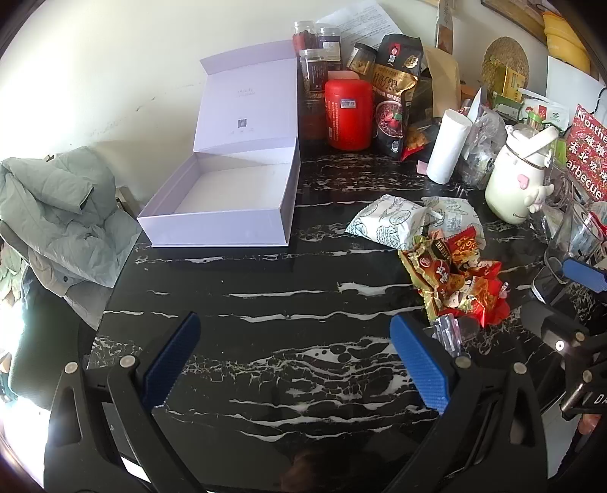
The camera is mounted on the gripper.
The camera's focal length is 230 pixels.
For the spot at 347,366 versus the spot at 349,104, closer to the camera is the spot at 347,366.
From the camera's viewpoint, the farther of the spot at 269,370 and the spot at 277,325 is the spot at 277,325.
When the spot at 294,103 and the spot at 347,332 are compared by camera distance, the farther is the spot at 294,103.
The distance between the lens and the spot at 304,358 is 20 cm.
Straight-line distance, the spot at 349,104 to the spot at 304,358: 44 cm.
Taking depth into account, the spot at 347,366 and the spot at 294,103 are 45 cm apart.
